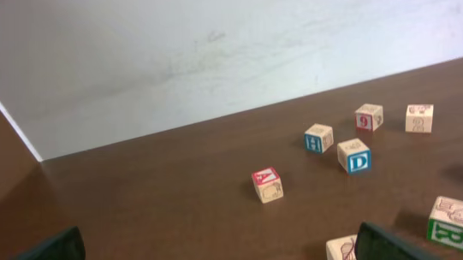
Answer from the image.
What does the top block at column 370, row 117 measure across in millimetres? 41
If I'm looking through this camera, how far away is the top block at column 370, row 117 in millimetres? 420
